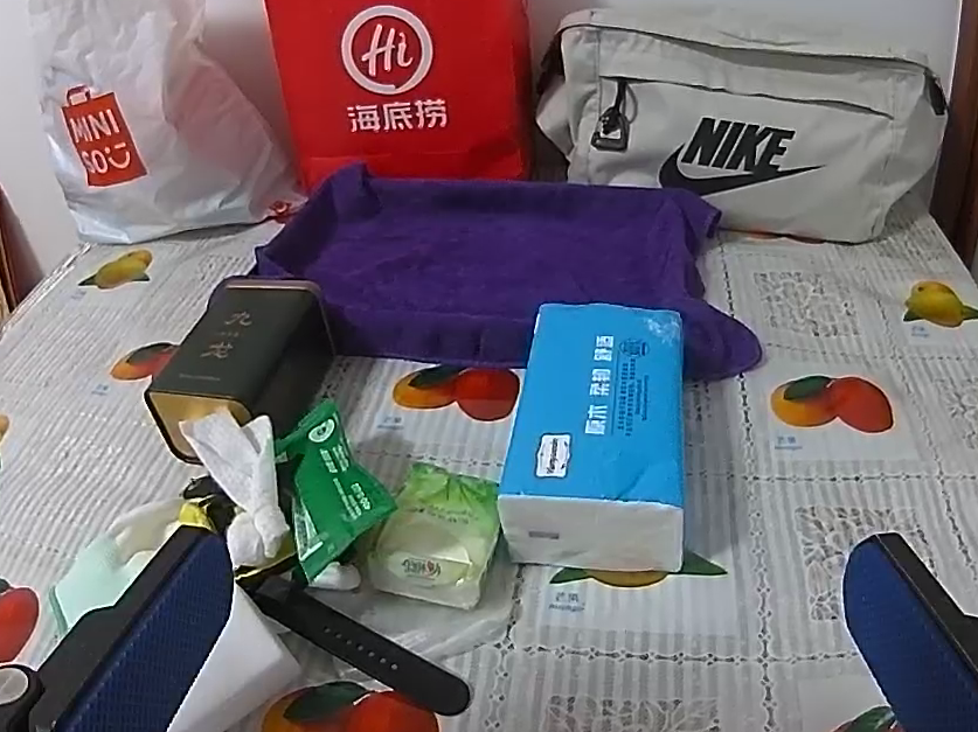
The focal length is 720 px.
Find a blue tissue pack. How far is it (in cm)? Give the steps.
Pixel: (592, 459)
Endpoints: (511, 437), (682, 438)
Span in the image = √((682 − 511)² + (438 − 437)²) = 171 px
Real span ≈ 8.6 cm
Distance = focal length × real span ÷ span in the image = 720 × 8.6 ÷ 171 = 36.2 cm
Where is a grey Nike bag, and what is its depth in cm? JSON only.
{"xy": [800, 132], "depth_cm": 57.5}
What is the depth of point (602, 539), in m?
0.341
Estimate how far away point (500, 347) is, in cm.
48.3
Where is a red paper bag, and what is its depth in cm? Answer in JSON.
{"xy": [397, 21], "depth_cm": 59.2}
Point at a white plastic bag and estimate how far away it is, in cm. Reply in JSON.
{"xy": [158, 147], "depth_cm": 58.0}
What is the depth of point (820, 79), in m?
0.572
